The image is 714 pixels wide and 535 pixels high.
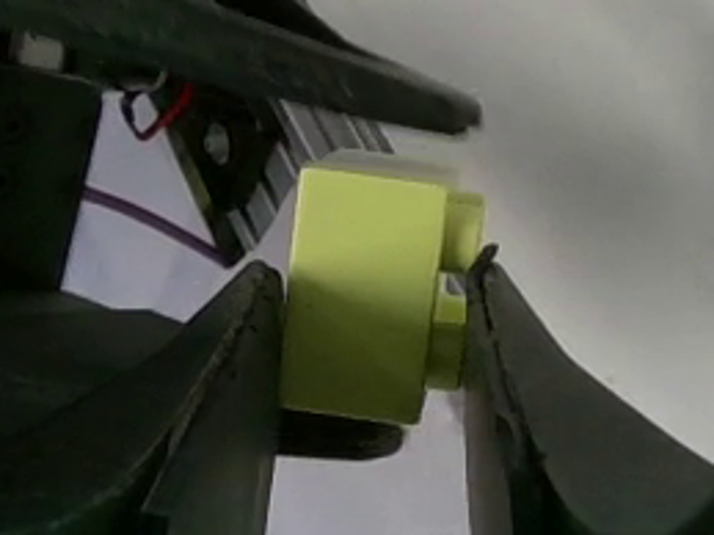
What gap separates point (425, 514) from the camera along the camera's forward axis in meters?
0.445

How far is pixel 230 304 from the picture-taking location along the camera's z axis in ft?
0.413

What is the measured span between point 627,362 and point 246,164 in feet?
0.775

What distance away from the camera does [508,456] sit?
0.085 meters

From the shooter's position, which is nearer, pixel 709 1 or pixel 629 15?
pixel 709 1

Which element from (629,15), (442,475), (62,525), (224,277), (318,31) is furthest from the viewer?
(224,277)

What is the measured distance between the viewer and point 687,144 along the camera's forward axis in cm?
29.6

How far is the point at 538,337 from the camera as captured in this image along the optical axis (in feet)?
0.369

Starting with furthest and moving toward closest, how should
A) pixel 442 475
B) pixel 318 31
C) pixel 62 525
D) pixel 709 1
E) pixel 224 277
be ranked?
pixel 224 277 > pixel 442 475 > pixel 709 1 > pixel 318 31 > pixel 62 525

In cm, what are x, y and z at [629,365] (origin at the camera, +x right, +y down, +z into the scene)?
(8.5, 3.0, 33.4)

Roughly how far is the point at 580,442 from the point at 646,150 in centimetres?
23.7

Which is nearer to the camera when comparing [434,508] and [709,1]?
[709,1]

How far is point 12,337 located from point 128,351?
0.016 m

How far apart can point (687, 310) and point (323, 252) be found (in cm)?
19.7

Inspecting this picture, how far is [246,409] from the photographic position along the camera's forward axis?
4.34 inches

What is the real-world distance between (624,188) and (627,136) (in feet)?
0.052

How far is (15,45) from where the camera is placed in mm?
182

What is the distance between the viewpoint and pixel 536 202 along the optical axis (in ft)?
1.161

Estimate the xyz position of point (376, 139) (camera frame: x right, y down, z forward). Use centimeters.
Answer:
(0.8, -5.1, 42.4)

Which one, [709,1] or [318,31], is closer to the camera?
[318,31]

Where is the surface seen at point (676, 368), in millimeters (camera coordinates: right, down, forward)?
(94, 29, 317)

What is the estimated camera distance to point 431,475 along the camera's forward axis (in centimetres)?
43.5

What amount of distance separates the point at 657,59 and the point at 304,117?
8.04 inches
